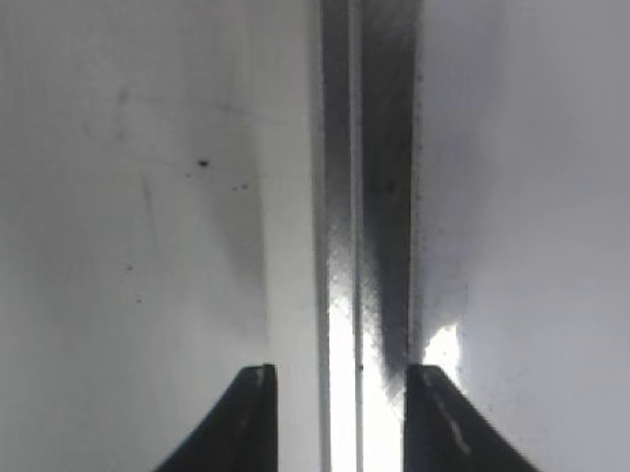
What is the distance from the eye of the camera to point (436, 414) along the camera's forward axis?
0.098 meters

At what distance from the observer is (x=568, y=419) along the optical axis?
0.134 metres

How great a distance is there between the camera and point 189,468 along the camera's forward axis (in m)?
0.084

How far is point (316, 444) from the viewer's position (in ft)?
0.455

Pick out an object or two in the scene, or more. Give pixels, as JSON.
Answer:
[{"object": "frame rail", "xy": [343, 206]}]

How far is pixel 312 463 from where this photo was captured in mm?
140
